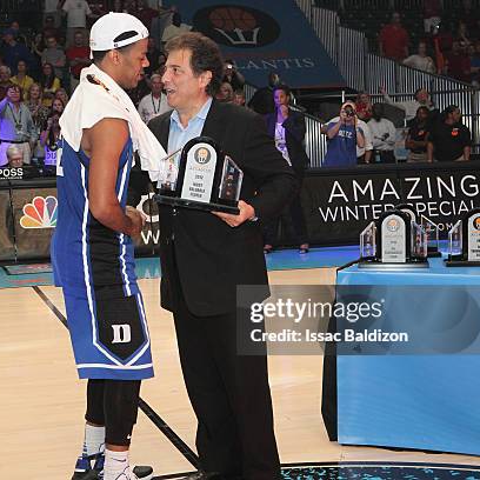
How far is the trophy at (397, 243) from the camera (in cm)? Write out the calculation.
Endpoints: (358, 263), (428, 263)
Actual size: about 33.7 cm
Apparent size = 428 - 358 = 70 px
Focal length: about 1120 px
Depth = focal length * actual size / apparent size = 1120 * 33.7 / 70 = 539.2 cm
